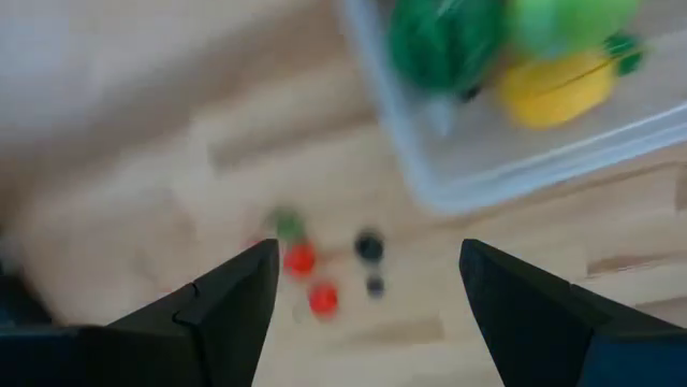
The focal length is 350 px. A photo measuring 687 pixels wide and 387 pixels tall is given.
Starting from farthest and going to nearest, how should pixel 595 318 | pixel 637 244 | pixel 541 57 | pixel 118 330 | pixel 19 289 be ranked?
pixel 19 289 > pixel 637 244 > pixel 541 57 > pixel 595 318 > pixel 118 330

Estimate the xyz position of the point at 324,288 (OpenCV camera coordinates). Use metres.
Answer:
(-0.019, 0.081, 0.306)

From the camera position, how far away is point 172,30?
221 millimetres

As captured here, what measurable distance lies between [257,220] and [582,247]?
265 millimetres

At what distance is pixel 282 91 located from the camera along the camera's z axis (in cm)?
23.6

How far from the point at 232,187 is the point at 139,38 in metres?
0.116

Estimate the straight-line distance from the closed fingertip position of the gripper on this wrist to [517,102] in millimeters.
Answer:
144

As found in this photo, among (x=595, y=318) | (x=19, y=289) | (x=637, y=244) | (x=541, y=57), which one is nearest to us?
(x=595, y=318)

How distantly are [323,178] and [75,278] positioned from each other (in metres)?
0.248

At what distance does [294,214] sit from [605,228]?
24.7cm

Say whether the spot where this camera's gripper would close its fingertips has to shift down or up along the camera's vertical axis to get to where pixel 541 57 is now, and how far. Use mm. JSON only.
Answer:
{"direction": "up", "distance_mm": 87}

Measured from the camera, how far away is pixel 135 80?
23.5cm

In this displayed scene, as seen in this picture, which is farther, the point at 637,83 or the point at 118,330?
the point at 637,83

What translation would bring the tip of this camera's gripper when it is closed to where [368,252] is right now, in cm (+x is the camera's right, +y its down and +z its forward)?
(0.8, 2.6, 17.3)

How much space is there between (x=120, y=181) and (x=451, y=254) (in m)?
0.269

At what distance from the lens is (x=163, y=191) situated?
271 mm

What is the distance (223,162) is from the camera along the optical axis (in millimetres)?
259

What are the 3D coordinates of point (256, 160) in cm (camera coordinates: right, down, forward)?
(-6.7, -2.6, 25.8)

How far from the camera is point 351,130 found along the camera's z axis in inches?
9.67

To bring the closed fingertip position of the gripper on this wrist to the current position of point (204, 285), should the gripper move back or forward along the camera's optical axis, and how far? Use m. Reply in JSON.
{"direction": "back", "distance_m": 0.037}

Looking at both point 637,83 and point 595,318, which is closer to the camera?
point 595,318

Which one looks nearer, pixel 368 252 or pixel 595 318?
pixel 595 318

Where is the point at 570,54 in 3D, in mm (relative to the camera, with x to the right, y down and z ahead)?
(108, -68, 166)

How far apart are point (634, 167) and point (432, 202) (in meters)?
0.150

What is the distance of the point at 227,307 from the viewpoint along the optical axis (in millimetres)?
68

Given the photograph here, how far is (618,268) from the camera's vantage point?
290 mm

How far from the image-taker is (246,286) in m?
0.077
